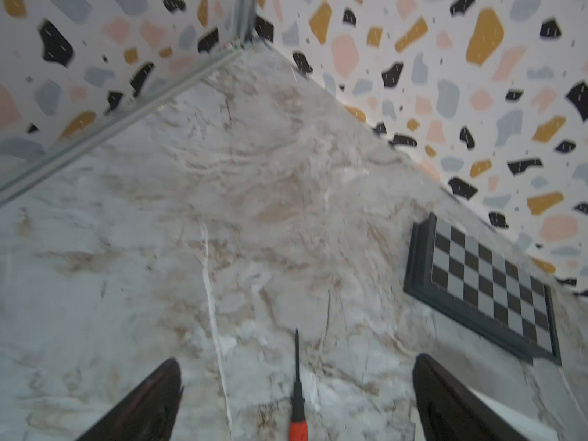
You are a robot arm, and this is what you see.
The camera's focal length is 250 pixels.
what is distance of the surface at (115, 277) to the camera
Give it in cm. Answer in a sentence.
The surface at (115, 277) sits about 25.1 cm away.

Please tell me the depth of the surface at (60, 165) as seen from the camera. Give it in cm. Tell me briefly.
Approximately 28.0 cm.

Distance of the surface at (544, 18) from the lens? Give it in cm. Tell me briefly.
About 31.2 cm from the camera.

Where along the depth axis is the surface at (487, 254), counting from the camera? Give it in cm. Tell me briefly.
About 38.8 cm.

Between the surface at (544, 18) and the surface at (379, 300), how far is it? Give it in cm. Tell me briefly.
Somewhere around 39.0 cm.

